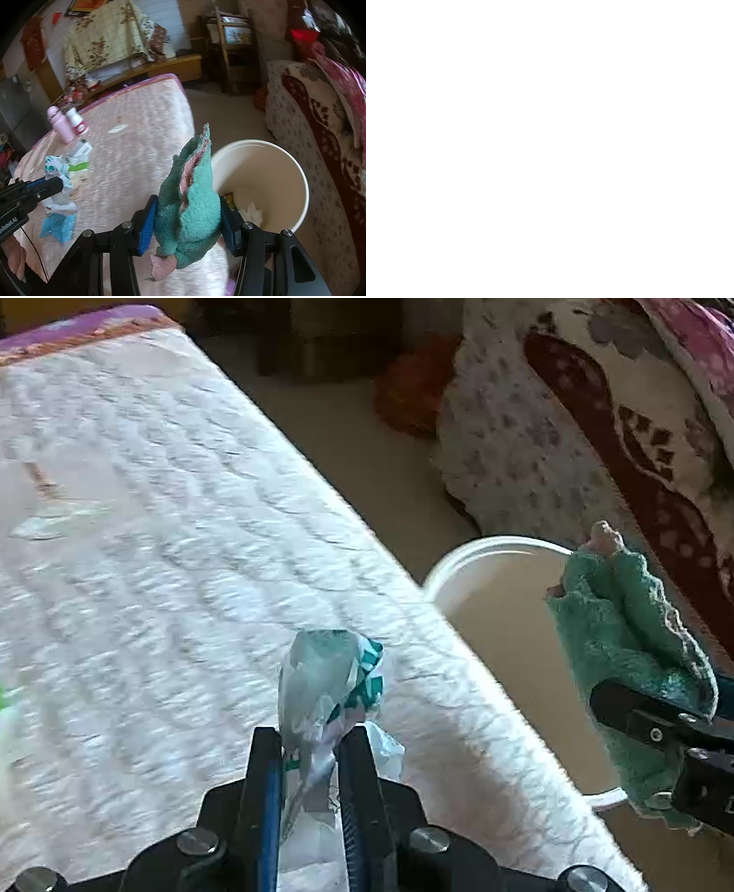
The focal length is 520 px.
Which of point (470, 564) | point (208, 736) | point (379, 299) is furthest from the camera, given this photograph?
point (379, 299)

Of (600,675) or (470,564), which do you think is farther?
(470,564)

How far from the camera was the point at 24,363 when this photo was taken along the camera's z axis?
1.442 ft

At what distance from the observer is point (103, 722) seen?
8.62 inches

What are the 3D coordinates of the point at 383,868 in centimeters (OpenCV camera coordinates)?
(0.3, 4.1, 7.0)

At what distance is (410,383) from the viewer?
1.220 meters

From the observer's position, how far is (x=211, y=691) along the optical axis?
0.795 ft

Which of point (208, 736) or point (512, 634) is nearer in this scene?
point (208, 736)

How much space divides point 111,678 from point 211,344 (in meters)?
1.530

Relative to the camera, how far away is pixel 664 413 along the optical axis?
1.956 ft

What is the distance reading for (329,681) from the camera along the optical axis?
121 mm

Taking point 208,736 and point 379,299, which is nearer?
point 208,736

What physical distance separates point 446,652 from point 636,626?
11.2 centimetres

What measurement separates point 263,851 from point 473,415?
0.950 meters

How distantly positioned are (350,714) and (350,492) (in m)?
0.988

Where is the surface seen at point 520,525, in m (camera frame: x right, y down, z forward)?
(0.278, -0.124, 0.903)

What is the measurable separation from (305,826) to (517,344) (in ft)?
2.660

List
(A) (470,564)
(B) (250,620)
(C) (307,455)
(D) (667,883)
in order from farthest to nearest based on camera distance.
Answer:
(C) (307,455) > (D) (667,883) > (A) (470,564) > (B) (250,620)

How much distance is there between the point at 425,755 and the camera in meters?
0.242

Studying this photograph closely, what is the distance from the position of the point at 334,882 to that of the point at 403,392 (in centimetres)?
121.4

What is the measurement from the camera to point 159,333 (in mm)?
511

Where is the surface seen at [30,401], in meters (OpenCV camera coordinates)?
(-0.311, -0.189, 0.390)

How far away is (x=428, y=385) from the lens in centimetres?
119.6
